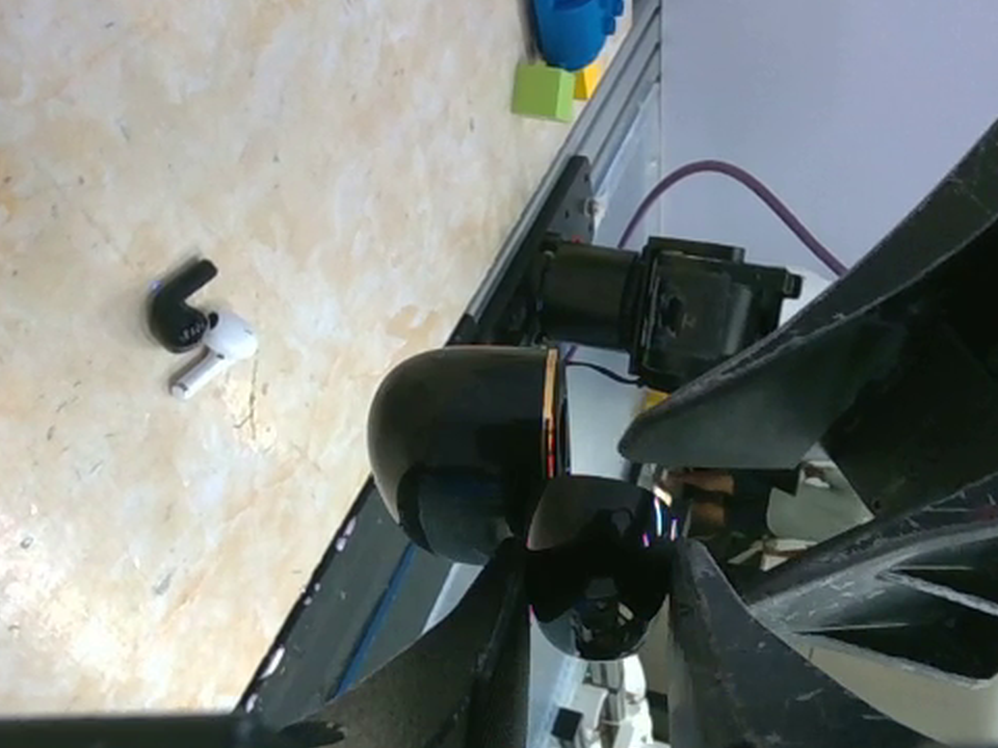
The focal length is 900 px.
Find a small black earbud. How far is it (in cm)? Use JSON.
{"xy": [181, 323], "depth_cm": 25.7}
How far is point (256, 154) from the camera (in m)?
0.287
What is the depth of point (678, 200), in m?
0.859
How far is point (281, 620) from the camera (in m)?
0.361
